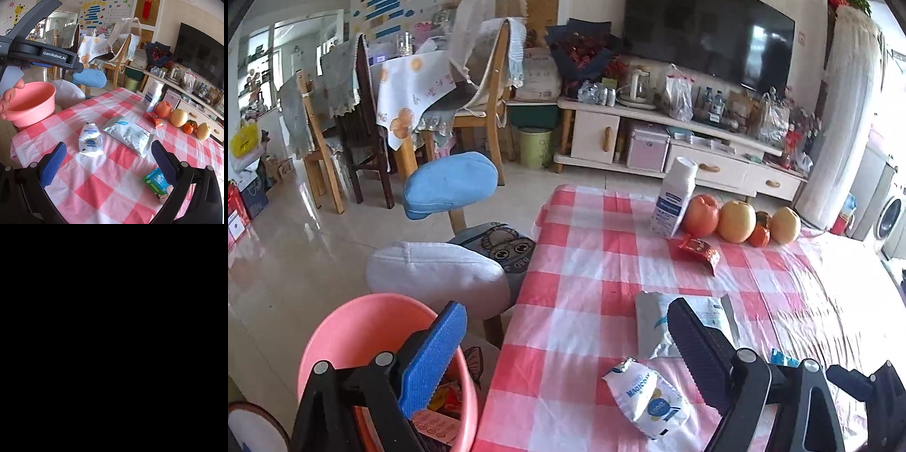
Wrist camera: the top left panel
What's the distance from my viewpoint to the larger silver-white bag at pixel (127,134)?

27.6cm

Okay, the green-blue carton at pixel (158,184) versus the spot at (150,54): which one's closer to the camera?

The green-blue carton at pixel (158,184)

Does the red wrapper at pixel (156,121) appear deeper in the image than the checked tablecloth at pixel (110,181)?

Yes

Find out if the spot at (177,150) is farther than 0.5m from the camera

No

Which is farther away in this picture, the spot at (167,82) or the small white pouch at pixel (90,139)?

The spot at (167,82)

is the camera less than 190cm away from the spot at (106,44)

Yes

